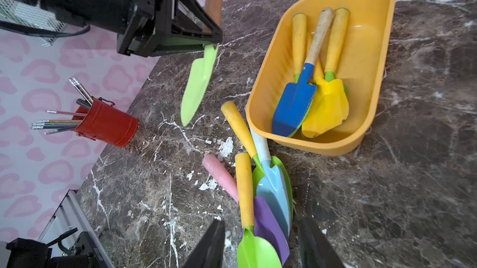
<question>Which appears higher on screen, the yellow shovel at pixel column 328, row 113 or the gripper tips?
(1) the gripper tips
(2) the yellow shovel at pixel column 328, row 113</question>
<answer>2</answer>
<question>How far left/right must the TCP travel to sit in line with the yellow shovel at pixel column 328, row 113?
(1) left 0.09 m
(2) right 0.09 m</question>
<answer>2</answer>
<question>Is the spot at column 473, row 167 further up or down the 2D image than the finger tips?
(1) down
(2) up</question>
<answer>2</answer>
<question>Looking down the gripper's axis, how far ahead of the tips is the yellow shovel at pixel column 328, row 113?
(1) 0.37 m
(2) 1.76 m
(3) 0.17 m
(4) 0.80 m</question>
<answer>3</answer>
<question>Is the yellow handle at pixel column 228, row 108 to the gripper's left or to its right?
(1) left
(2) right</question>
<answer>1</answer>
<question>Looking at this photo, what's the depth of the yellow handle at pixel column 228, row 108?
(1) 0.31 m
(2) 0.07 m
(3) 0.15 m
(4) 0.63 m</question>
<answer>1</answer>
